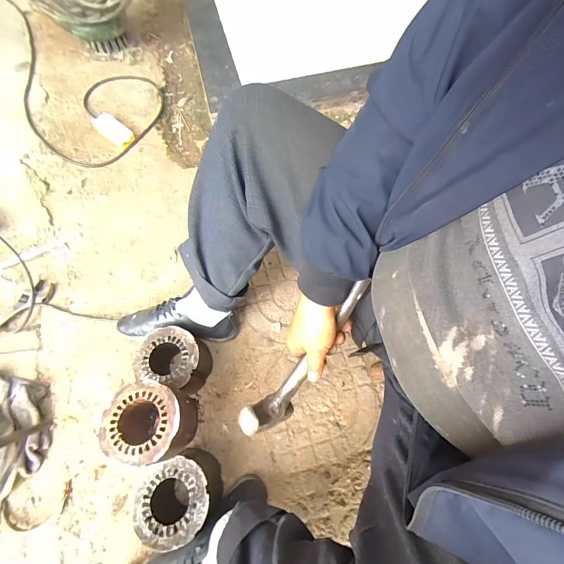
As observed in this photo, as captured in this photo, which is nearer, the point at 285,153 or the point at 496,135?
the point at 496,135

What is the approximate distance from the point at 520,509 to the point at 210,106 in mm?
1152

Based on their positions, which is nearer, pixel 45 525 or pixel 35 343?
pixel 45 525

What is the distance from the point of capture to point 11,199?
85.9 centimetres

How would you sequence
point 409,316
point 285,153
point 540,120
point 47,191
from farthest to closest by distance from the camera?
1. point 47,191
2. point 285,153
3. point 409,316
4. point 540,120

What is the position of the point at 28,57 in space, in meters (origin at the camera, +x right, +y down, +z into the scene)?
(-0.925, -0.818, 1.108)

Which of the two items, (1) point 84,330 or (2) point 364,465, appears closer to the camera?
(2) point 364,465

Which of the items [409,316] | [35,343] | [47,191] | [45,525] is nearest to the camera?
[409,316]

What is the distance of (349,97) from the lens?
0.97 meters

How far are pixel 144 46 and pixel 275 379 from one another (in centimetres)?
138.8

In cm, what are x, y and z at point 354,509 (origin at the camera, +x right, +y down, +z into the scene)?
(14.0, 44.0, 58.6)

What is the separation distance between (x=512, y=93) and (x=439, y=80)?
0.289ft

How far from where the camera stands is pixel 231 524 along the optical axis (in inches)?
18.09

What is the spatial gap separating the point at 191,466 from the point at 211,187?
1.567ft

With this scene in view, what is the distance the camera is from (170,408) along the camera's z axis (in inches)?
19.28

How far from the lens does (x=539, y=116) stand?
6.16 inches

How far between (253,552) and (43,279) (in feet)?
2.71

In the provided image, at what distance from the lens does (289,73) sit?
2414 mm

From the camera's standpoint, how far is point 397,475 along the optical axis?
331 mm

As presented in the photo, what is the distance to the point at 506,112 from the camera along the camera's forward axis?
0.17 m

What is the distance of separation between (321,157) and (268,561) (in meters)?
0.52

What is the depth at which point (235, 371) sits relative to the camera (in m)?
0.70

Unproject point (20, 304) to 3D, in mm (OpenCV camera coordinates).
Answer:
(-668, 57, 775)
